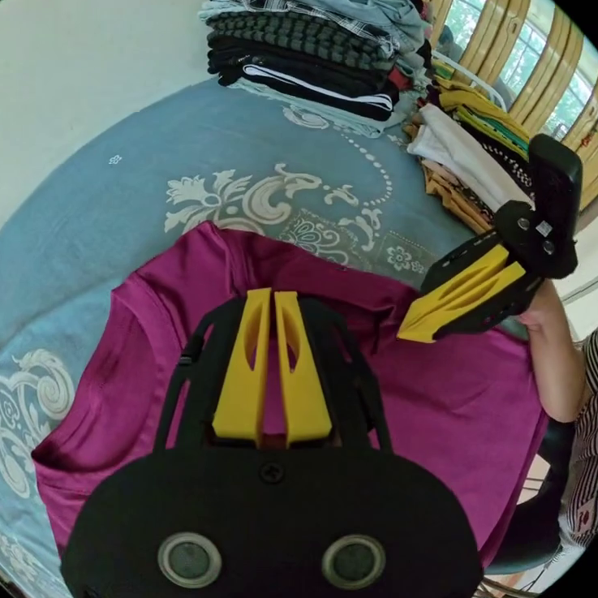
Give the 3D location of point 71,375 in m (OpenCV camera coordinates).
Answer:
(-0.267, 0.092, 0.175)

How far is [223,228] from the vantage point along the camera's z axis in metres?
0.266

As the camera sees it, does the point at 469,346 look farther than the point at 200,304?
Yes

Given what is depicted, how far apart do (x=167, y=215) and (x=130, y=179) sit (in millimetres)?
126

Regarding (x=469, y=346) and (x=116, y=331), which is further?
(x=469, y=346)

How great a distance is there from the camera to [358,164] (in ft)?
1.212

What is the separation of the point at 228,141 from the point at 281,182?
0.472 ft

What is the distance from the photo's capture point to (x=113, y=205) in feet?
0.829

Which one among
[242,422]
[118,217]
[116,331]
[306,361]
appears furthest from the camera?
[118,217]

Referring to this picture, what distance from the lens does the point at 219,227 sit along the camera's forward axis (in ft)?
0.870

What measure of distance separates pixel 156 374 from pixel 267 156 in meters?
0.356

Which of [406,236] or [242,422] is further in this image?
[406,236]

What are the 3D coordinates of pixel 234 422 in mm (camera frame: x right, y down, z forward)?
(-19, 37, 61)

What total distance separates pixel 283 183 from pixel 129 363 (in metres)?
0.311

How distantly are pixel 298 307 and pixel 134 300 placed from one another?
183 millimetres

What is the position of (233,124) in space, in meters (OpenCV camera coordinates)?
(-0.119, -0.345, 0.361)

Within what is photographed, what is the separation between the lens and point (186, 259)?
0.231 meters

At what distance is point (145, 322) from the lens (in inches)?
7.77

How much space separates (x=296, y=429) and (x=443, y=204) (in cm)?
45.1

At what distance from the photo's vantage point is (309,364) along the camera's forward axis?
82 mm

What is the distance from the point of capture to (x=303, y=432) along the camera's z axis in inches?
2.43

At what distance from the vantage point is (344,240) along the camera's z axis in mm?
298

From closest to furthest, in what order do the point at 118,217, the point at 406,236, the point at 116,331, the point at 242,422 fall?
the point at 242,422
the point at 116,331
the point at 118,217
the point at 406,236
